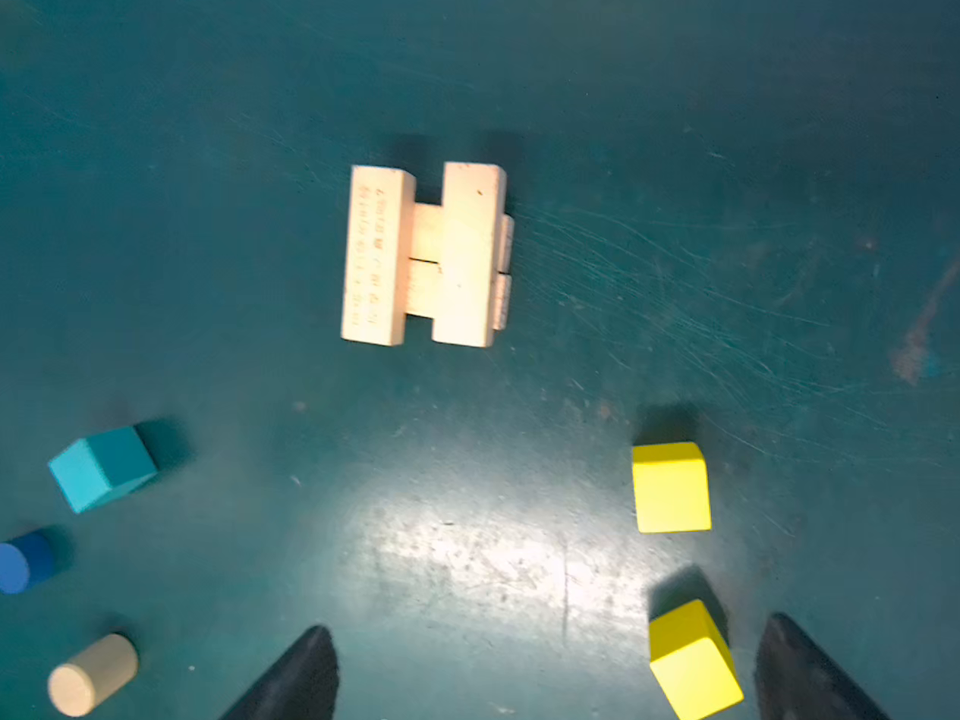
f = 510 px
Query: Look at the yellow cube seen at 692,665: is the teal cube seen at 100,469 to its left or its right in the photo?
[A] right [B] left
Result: [B]
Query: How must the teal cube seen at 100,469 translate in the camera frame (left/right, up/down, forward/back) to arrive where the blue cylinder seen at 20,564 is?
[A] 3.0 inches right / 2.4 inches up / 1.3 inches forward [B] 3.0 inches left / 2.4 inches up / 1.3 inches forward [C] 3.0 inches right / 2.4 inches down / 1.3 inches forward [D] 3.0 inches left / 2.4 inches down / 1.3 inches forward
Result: [D]
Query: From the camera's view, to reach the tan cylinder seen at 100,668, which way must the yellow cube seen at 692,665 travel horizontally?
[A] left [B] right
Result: [A]
